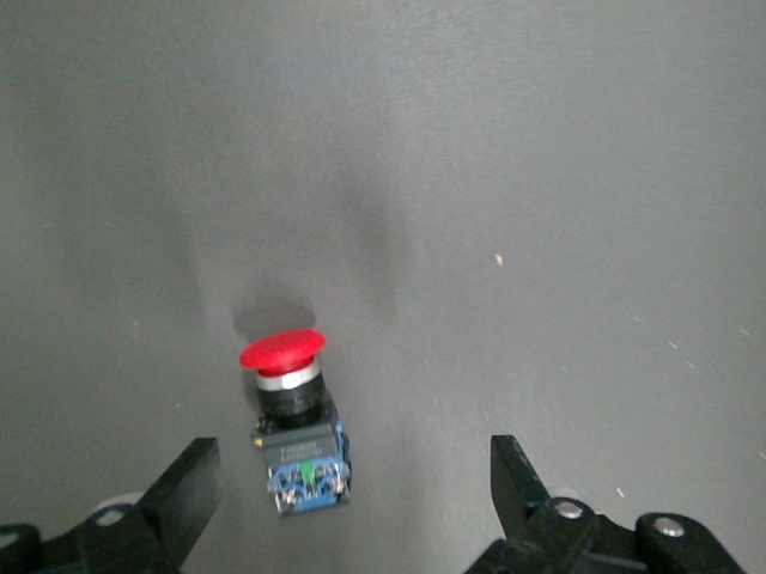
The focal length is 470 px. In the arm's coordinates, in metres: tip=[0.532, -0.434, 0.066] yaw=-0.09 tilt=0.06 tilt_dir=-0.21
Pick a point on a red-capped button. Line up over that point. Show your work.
Red-capped button: at (295, 413)
Going straight down, the gripper lands at: (358, 400)
Gap right in the picture ≈ -0.028 m
Gap up in the picture ≈ 0.005 m, ignoring height (the point only appears below the landing spot because of the viewpoint)
Picture right, in the arm's axes = (cos(yaw), sin(yaw)) = (cos(-0.09), sin(-0.09)) = (0.996, -0.090)
Picture up, in the arm's axes = (-sin(yaw), cos(yaw)) = (0.090, 0.996)
Move = gap right × picture right + gap up × picture up = -0.028 × (0.996, -0.090) + 0.005 × (0.090, 0.996) = (-0.027, 0.007) m
Goal = tip + move = (0.532, -0.434) + (-0.027, 0.007) = (0.505, -0.427) m
Length of the move = √((-0.027)² + 0.007²) = 0.028 m
Lined up before the move (within 0.02 m)? 0.028 ≥ 0.02, so no
